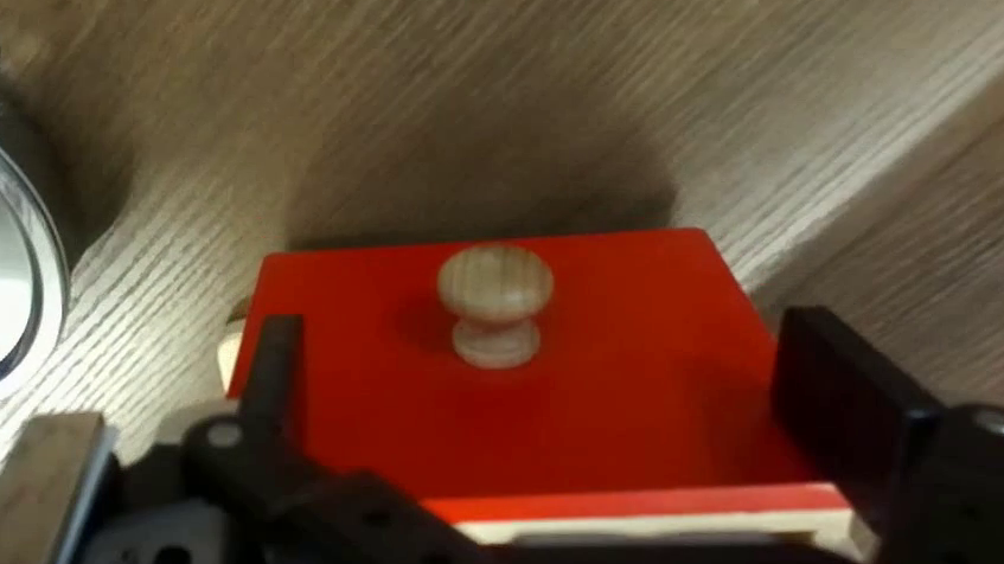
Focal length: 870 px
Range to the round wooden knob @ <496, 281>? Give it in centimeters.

18.6cm.

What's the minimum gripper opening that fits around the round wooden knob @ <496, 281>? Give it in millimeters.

21mm.

